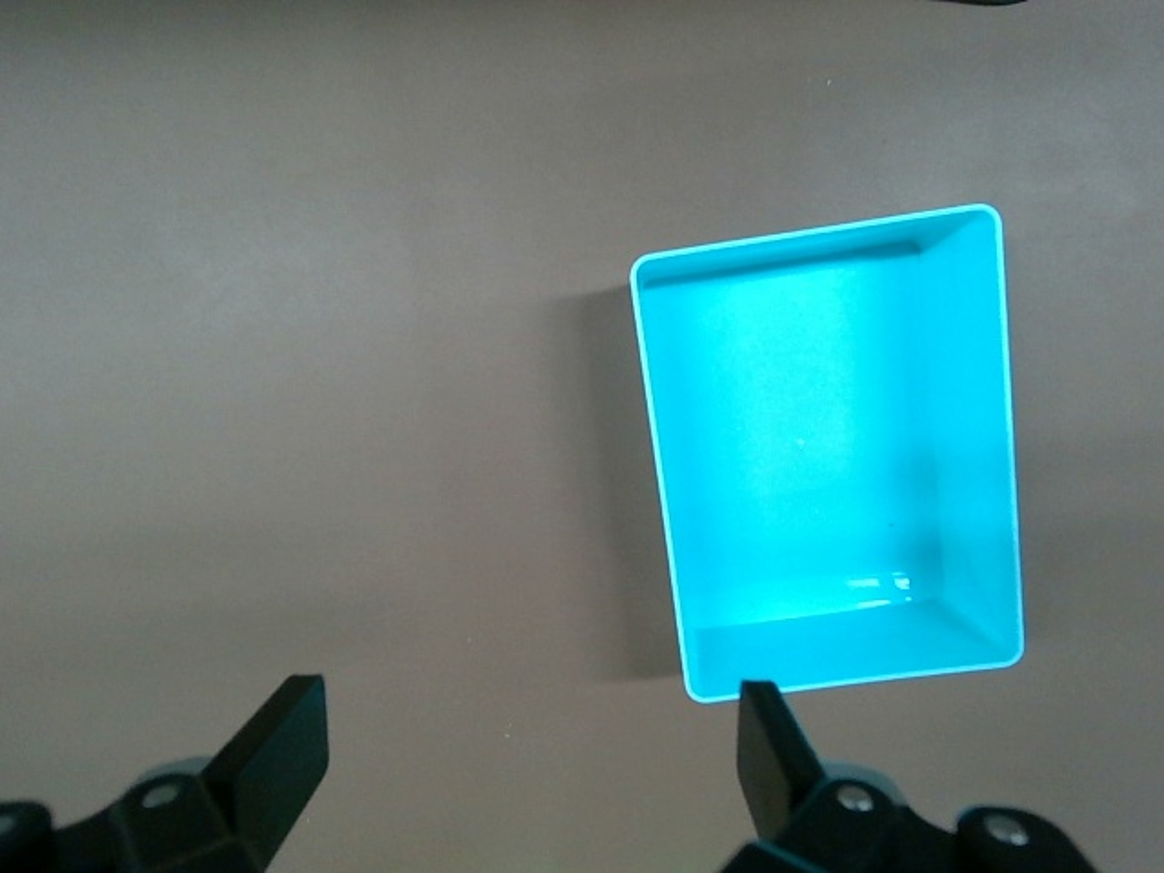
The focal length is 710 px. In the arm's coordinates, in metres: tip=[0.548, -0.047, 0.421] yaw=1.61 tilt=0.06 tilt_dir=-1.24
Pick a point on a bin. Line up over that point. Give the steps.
Bin: at (855, 652)
Spot straight below the gripper: (598, 442)
Error right in the picture ≈ 0.197 m
Error up in the picture ≈ -0.153 m
Picture right, in the arm's axes = (cos(yaw), sin(yaw)) = (cos(1.61), sin(1.61)) = (-0.039, 0.999)
Picture up, in the arm's axes = (-sin(yaw), cos(yaw)) = (-0.999, -0.039)
Move = error right * picture right + error up * picture up = 0.197 * (-0.039, 0.999) + (-0.153) * (-0.999, -0.039) = (0.145, 0.203) m
Target = tip + move = (0.548, -0.047) + (0.145, 0.203) = (0.693, 0.156) m
Distance to move = sqrt(0.145^2 + 0.203^2) = 0.249 m
Lined up to begin with (within 0.02 m)? 0.249 >= 0.02, so no
